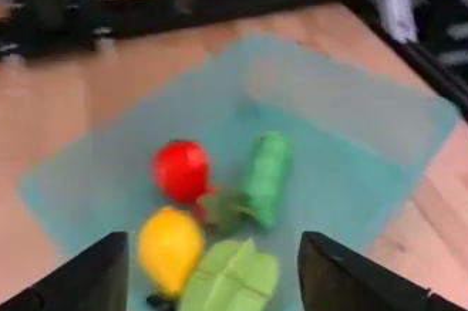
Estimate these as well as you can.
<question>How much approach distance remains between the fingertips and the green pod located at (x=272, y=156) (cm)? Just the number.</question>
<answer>23.5</answer>
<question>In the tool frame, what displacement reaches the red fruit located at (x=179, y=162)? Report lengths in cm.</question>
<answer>0.6 left, 5.1 down, 22.2 forward</answer>
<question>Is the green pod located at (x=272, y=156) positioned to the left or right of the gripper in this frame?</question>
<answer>right</answer>
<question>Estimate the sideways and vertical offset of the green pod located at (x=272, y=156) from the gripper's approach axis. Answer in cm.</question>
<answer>6.3 right, 5.0 down</answer>
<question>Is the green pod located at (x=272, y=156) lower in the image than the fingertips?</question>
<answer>no</answer>
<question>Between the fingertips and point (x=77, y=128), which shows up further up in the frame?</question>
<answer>point (x=77, y=128)</answer>
